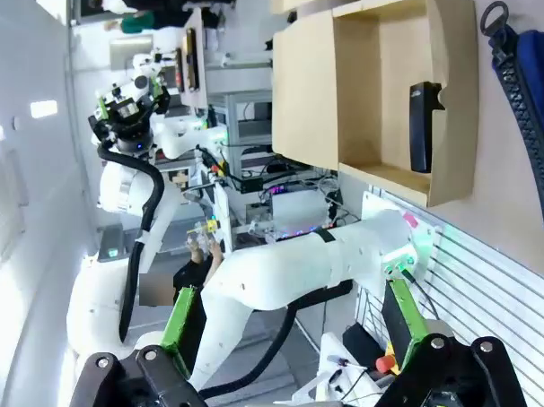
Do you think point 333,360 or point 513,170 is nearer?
point 513,170

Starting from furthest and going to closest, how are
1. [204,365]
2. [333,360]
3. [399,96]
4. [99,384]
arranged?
[333,360]
[204,365]
[399,96]
[99,384]

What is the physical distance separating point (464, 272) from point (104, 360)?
1.928 feet

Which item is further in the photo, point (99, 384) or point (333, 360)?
point (333, 360)

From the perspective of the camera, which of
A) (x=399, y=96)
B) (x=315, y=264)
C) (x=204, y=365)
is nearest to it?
(x=399, y=96)

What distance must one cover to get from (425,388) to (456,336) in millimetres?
599

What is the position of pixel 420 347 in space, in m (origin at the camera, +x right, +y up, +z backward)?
(0.048, -0.046, -0.091)

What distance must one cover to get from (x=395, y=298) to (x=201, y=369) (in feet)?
1.462

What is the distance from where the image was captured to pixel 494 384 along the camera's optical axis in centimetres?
6.8

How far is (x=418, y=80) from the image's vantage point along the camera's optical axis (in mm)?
389

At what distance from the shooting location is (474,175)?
1.176 feet

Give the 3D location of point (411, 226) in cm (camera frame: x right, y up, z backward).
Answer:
(27.8, -4.5, -61.4)

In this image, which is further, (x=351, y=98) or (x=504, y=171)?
(x=351, y=98)

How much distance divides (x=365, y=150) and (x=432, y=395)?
16.51 inches

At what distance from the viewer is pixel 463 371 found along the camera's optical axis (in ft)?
0.261

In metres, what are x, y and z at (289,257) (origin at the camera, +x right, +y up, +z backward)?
(0.029, -0.090, -0.539)

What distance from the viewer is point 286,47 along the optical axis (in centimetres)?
49.6

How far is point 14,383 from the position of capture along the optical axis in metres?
1.716

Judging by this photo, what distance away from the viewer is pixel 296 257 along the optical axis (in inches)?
21.55

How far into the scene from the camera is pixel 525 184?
0.933 feet

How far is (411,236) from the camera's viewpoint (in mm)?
619

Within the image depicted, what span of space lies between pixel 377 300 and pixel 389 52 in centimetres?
51.4

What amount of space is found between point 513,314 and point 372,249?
0.982 ft
